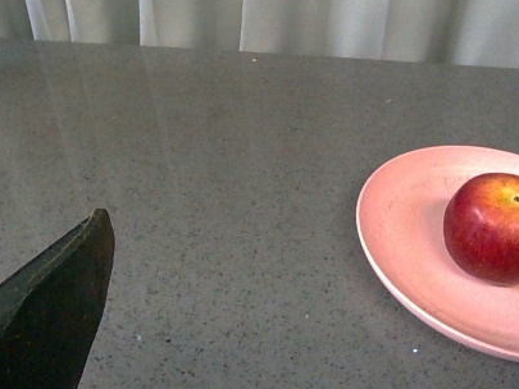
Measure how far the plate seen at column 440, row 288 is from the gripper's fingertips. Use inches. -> 12.6
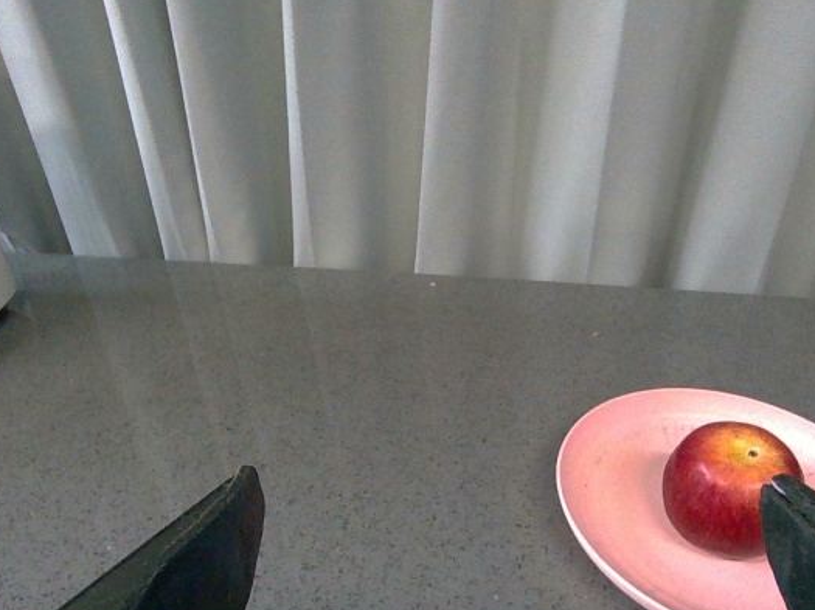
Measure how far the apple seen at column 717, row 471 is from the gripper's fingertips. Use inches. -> 11.6
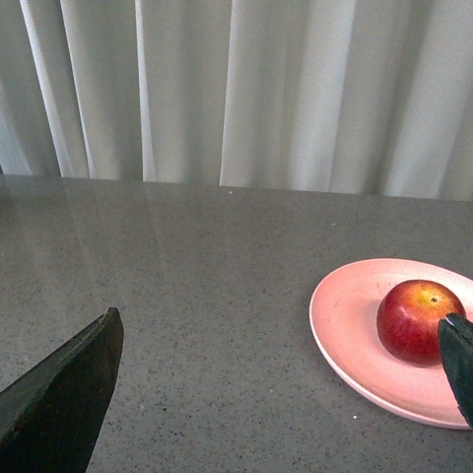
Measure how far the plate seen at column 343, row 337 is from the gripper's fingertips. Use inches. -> 13.3
